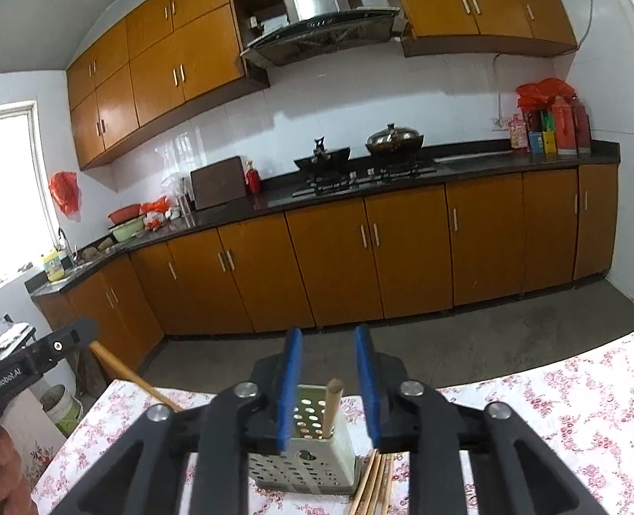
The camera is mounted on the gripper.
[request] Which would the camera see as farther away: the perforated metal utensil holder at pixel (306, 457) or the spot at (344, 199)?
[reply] The spot at (344, 199).
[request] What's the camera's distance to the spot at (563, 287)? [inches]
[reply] Approx. 50.7 in.
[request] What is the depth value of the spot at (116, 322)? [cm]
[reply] Approx. 142.8 cm.
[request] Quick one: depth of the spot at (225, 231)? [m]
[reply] Approx. 1.444 m.
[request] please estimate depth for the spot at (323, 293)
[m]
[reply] Approx. 1.495 m.
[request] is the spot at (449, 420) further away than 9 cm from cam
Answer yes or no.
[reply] No.
